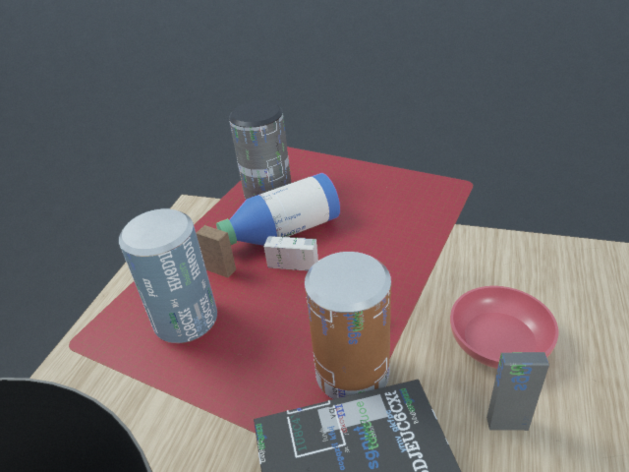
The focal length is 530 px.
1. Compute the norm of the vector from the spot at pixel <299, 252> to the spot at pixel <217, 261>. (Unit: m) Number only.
0.091
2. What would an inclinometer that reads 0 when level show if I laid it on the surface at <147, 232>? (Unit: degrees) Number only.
0
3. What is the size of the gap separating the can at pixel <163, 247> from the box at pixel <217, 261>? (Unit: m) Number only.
0.038
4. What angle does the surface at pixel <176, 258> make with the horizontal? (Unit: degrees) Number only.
90
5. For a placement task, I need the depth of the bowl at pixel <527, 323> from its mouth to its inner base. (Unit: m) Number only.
0.022
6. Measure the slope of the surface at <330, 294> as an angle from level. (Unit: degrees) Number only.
0
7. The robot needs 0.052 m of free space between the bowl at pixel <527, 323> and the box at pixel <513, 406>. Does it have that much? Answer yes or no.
No
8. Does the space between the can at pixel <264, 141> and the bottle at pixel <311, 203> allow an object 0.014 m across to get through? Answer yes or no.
Yes
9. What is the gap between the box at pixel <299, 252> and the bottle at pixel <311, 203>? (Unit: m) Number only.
0.007
